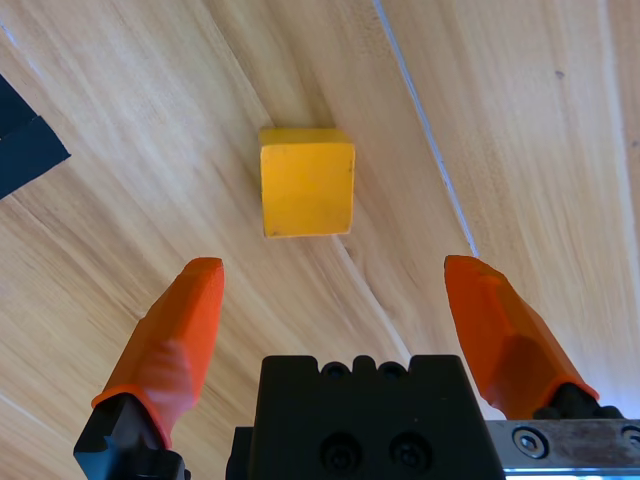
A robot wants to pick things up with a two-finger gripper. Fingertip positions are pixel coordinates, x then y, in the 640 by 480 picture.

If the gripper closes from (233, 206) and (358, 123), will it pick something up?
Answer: Yes

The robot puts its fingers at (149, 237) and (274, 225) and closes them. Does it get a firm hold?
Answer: No

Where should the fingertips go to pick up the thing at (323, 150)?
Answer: [[235, 176], [361, 171]]

